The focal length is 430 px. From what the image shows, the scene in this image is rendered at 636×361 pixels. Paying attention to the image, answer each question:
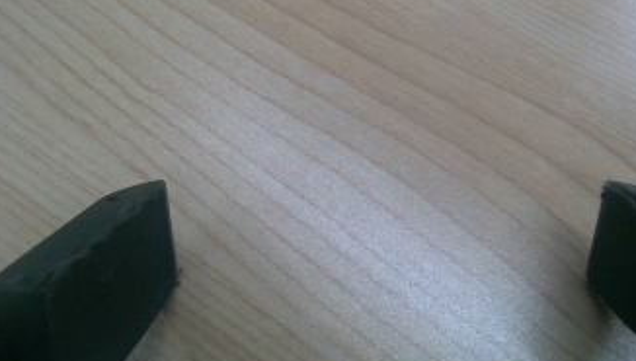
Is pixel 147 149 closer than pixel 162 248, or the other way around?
pixel 162 248

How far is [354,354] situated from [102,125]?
0.290 feet

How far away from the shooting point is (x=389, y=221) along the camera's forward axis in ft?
0.337

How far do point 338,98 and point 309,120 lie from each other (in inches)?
0.42

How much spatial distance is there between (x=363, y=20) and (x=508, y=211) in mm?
71

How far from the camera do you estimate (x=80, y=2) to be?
138mm

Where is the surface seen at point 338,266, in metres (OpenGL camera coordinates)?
(0.005, -0.020, -0.099)

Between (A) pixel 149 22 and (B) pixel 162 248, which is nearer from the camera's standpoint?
(B) pixel 162 248

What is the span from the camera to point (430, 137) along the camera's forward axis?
0.366 feet

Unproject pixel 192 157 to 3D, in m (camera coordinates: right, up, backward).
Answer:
(-0.033, 0.006, -0.113)

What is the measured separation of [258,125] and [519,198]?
0.070 m

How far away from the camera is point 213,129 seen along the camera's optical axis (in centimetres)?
11.6

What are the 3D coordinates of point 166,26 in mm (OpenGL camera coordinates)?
(-46, 48, -132)

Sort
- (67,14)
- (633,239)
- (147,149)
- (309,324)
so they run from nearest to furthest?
(633,239) → (309,324) → (147,149) → (67,14)

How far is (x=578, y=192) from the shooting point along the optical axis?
10.3 cm

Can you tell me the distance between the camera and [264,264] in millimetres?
100

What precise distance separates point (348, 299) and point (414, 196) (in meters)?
0.030

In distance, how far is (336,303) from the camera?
0.096 meters

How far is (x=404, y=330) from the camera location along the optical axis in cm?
9.3

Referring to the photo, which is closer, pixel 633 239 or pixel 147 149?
pixel 633 239

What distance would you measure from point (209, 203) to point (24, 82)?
0.228 feet

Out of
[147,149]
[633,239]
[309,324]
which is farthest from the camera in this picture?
[147,149]

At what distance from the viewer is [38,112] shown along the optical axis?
12.1 centimetres
